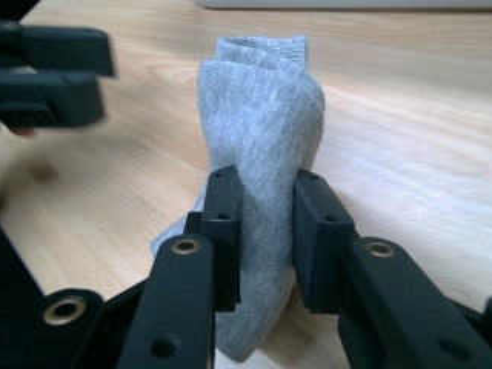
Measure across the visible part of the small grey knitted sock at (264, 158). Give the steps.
Actual size: about 7.7 cm
Edges: (257, 37), (275, 320)
Apparent size = sqrt((275 - 257)^2 + (320 - 37)^2) = 284 px
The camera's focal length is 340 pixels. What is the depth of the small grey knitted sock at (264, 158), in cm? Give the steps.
Depth = focal length * actual size / apparent size = 340 * 7.7 / 284 = 9.2 cm
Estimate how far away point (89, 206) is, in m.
0.182
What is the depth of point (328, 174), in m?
0.131
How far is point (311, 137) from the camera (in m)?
0.094
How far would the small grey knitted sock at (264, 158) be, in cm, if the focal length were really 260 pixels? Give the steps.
Depth = focal length * actual size / apparent size = 260 * 7.7 / 284 = 7.0 cm
